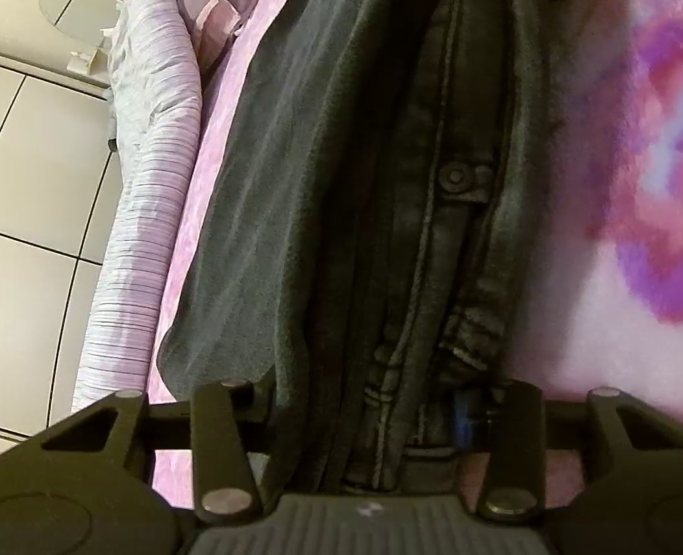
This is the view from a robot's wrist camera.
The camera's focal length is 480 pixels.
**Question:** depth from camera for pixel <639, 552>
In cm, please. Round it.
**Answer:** 5 centimetres.

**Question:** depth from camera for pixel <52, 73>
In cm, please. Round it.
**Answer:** 220 centimetres.

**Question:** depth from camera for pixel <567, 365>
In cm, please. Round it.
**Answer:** 12 centimetres.

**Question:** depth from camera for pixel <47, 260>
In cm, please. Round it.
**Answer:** 209 centimetres.

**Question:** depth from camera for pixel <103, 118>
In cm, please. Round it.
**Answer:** 232 centimetres.

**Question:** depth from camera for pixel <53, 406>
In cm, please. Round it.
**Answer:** 200 centimetres.

